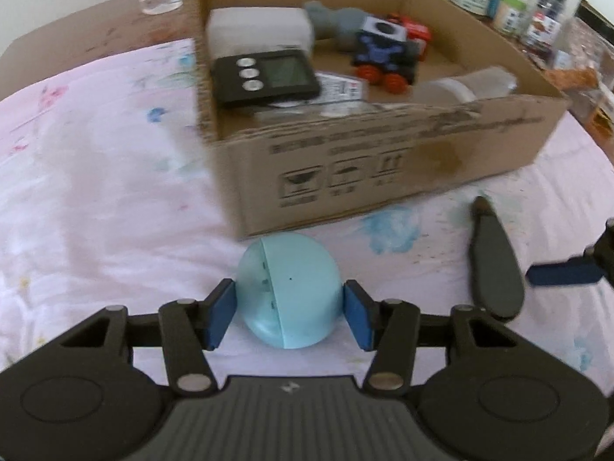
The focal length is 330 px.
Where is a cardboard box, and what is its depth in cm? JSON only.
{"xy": [382, 174], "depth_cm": 16.4}
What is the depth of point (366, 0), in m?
0.310
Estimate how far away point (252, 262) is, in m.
0.146
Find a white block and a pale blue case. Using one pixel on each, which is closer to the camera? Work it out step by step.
White block: pixel (259, 27), depth ≈ 22.4 cm
Pale blue case: pixel (290, 290), depth ≈ 13.5 cm
Compare the depths: 13.5 < 22.4
Answer: pale blue case
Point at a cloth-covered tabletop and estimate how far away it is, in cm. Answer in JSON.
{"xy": [75, 187], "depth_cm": 19.3}
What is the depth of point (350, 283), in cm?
14.0
